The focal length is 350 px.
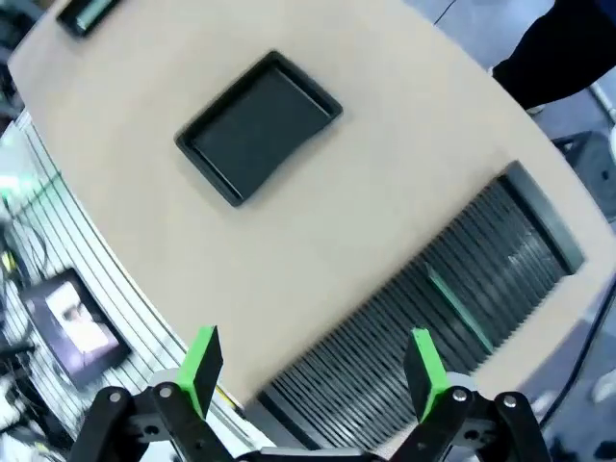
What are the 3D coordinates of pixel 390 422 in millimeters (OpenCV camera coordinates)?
(112, 246, 412)

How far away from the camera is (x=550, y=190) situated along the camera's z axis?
0.417m

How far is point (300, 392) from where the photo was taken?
0.423m

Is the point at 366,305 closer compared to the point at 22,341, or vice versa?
the point at 366,305

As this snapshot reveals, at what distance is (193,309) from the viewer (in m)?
0.458

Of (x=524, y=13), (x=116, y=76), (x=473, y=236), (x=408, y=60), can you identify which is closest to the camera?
(x=473, y=236)

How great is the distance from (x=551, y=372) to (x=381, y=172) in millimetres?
1471

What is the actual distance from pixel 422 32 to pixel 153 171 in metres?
0.456

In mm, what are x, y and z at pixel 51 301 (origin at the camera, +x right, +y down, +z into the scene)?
(-511, 123, 546)

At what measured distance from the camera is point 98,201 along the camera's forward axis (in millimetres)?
475

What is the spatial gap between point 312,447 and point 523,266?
1.224 feet

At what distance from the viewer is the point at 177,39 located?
0.470 metres

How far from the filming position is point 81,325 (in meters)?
0.561

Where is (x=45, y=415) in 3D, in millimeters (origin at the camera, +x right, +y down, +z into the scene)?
(-679, 454, 619)

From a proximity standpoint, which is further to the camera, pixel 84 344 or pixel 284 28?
pixel 84 344

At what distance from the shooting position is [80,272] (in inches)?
24.50

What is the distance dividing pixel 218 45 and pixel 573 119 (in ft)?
5.411

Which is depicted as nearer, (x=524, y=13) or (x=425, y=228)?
(x=425, y=228)

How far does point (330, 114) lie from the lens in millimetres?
437

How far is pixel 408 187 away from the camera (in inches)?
17.18

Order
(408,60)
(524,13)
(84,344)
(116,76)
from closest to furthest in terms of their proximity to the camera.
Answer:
(408,60) < (116,76) < (84,344) < (524,13)

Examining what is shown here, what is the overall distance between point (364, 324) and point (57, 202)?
2.308ft

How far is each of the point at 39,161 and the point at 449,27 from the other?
5.503 ft
